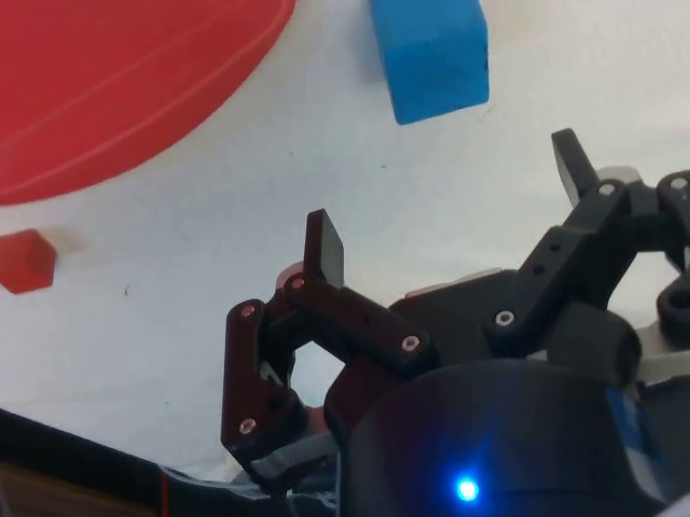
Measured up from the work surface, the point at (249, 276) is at 0.0 inches.
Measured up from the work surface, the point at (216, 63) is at 0.9 inches.
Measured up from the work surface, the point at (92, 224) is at 0.0 inches.
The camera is 11.7 inches above the work surface.
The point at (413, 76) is 2.0 inches above the work surface.
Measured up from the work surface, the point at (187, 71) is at 0.8 inches.
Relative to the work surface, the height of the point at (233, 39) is 0.7 inches.
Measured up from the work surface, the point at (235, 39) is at 0.7 inches.
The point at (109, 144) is 1.2 inches above the work surface.
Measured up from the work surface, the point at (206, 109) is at 1.1 inches.
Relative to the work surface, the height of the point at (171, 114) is 1.2 inches.
